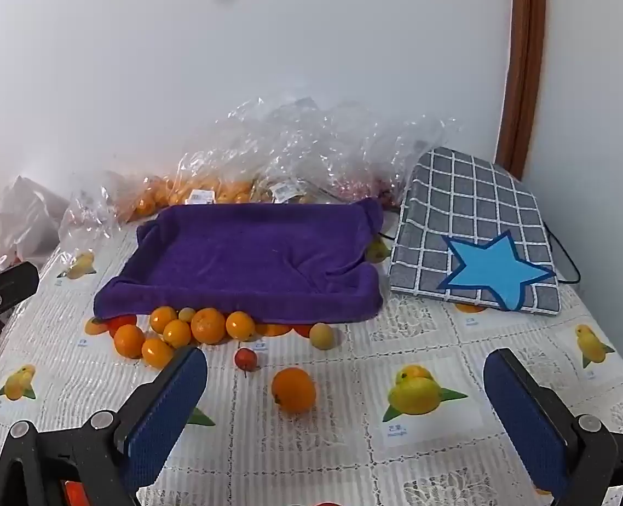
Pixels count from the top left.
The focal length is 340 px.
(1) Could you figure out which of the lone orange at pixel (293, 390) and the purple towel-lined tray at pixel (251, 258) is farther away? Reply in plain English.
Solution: Measured from the camera, the farther of the lone orange at pixel (293, 390) and the purple towel-lined tray at pixel (251, 258) is the purple towel-lined tray.
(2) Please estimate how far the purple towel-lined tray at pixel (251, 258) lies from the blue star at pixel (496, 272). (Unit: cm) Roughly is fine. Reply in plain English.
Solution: The 3D distance between the purple towel-lined tray at pixel (251, 258) and the blue star at pixel (496, 272) comes to 34 centimetres.
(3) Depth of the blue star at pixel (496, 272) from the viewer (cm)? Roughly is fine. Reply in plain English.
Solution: Seen from the camera, the blue star at pixel (496, 272) lies at a depth of 40 centimetres.
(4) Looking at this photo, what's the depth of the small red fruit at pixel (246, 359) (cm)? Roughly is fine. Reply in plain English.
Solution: In this image, the depth of the small red fruit at pixel (246, 359) is roughly 33 centimetres.
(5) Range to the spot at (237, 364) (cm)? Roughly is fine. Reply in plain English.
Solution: The camera sees the spot at (237, 364) at a depth of 33 centimetres.
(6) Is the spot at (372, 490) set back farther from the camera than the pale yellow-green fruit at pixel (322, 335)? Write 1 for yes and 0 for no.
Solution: 0
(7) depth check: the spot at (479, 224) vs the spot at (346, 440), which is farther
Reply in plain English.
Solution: Depth comparison of the spot at (479, 224) and the spot at (346, 440): the farther is the spot at (479, 224).
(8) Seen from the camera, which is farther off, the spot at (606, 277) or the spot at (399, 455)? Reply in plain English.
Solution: Of the spot at (606, 277) and the spot at (399, 455), the one with the larger depth is the spot at (606, 277).
